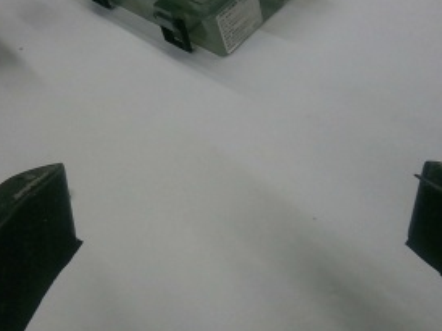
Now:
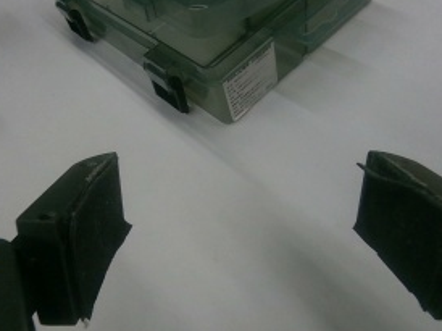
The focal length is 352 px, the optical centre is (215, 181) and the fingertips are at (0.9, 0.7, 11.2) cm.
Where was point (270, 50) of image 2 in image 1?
out of view
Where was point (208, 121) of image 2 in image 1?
[208, 57]
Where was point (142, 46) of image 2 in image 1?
out of view
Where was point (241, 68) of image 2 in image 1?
[230, 5]
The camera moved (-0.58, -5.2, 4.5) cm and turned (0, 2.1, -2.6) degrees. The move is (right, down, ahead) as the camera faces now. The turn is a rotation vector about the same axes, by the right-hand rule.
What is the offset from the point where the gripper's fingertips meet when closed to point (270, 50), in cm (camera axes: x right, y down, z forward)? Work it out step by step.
In image 1: out of view, so can't triangulate
Estimated depth ≈ 17.1 cm
Right of the camera = (x - centre x) × depth / focal length = (270 - 215) × 17.1 / 352 = 2.7 cm
Down from the camera = (y - centre y) × depth / focal length = (50 - 181) × 17.1 / 352 = -6.4 cm
Offset = (right, down, depth) - fingertips = (2.7, -6.4, 17.1) - (0.9, 0.7, 11.2) = (1.8, -7.1, 5.9) cm
Between the fingers? no
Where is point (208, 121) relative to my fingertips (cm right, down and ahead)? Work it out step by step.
In image 1: (208, 57)
Lens distortion: small
Without the rotation = (208, 57) rotated by (0, -2.1, 2.6) degrees = (201, 56)
Disparity in y = 56 - 121 = -65 px
Pixels from centre = 56 - 181 = -125 px
Depth = (focal length × move down - pixels from centre × move ahead) / disparity = (352 × (-5.2) - (-125) × 4.5) / (-65) = (-1830.4 - (-562.5)) / (-65) = -1267.9 / (-65) = 19.5 cm
Right of the camera = (x - centre x) × depth / focal length = (208 - 215) × 19.5 / 352 = -0.4 cm
Down from the camera = (y - centre y) × depth / focal length = (121 - 181) × 19.5 / 352 = -3.3 cm
Offset = (right, down, depth) - fingertips = (-0.4, -3.3, 19.5) - (0.9, 0.7, 11.2) = (-1.3, -4.0, 8.3) cm
Between the fingers? no
